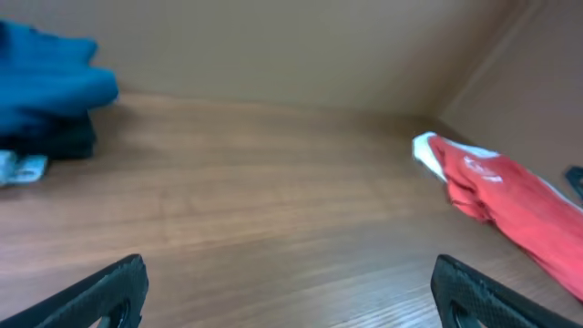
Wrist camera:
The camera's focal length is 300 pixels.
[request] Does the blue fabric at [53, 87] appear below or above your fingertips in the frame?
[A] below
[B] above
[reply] [B]
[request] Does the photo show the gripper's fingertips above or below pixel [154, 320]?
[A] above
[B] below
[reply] [A]
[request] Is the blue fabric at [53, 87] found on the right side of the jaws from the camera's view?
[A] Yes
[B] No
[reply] [B]
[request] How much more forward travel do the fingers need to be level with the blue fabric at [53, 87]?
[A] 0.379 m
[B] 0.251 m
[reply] [B]
